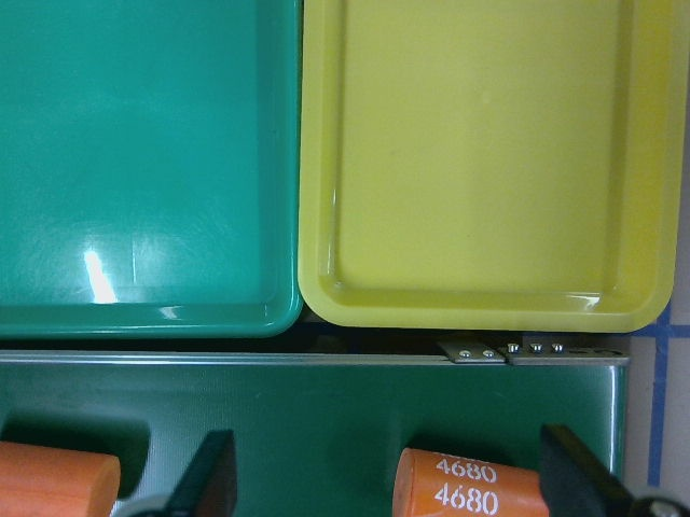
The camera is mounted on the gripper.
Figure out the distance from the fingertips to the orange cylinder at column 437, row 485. approximately 143 millimetres
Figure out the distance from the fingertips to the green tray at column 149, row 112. approximately 303 millimetres
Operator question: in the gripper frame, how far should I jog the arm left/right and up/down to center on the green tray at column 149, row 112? left by 156 millimetres, up by 140 millimetres
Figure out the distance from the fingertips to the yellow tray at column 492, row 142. approximately 270 millimetres
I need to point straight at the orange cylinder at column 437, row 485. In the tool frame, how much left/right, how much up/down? right by 38 millimetres, down by 82 millimetres
